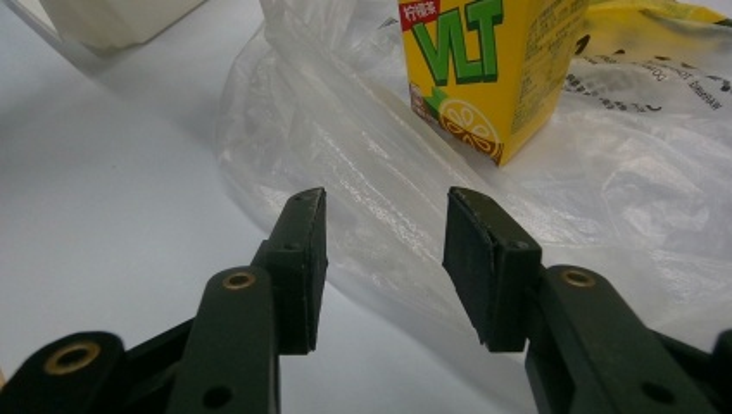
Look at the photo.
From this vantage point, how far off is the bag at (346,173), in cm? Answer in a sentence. In this image, the depth of the bag at (346,173) is roughly 20.4 centimetres.
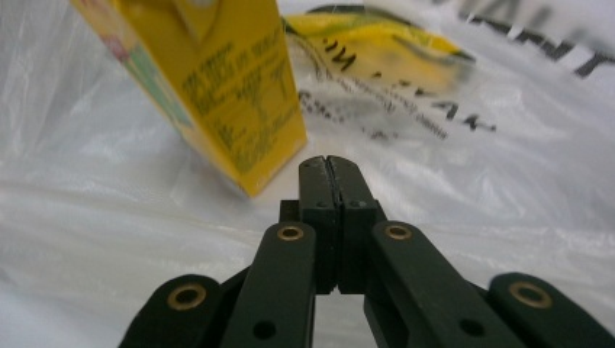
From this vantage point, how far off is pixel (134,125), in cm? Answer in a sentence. In this image, the depth of pixel (134,125) is roughly 18.8 centimetres.
